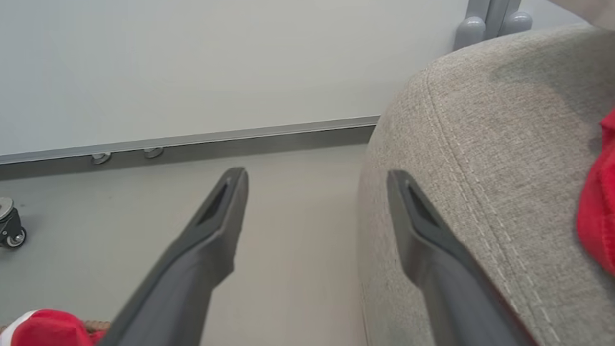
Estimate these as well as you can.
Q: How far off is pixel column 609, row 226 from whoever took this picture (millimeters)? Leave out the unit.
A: 117
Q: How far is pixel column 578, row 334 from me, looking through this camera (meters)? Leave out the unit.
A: 0.116
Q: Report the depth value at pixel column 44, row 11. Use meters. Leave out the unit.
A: 0.434
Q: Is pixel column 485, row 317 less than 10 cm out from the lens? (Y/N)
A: Y
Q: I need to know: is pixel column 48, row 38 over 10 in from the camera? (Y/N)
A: Y
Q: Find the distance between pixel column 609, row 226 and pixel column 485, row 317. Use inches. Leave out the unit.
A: 3.4
